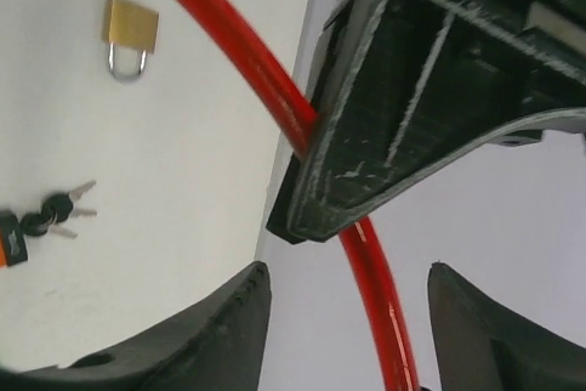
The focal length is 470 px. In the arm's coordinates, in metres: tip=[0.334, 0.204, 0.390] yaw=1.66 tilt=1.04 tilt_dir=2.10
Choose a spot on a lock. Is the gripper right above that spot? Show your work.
Lock: pixel (130, 26)
Spot straight below the gripper: left of the image
Gap right in the image ≈ 0.170 m
Gap up in the image ≈ 0.030 m
Image right, in the arm's axes = (cos(yaw), sin(yaw)) = (cos(1.66), sin(1.66)) = (-0.089, 0.996)
Image up, in the arm's axes = (-sin(yaw), cos(yaw)) = (-0.996, -0.089)
Move = gap right · image right + gap up · image up = 0.170 · (-0.089, 0.996) + 0.030 · (-0.996, -0.089) = (-0.045, 0.167) m
New position = tip + move = (0.334, 0.204) + (-0.045, 0.167) = (0.289, 0.371) m
Distance to move = √((-0.045)² + 0.167²) = 0.173 m
Lined up (within 0.02 m)? 0.173 ≥ 0.02, so no
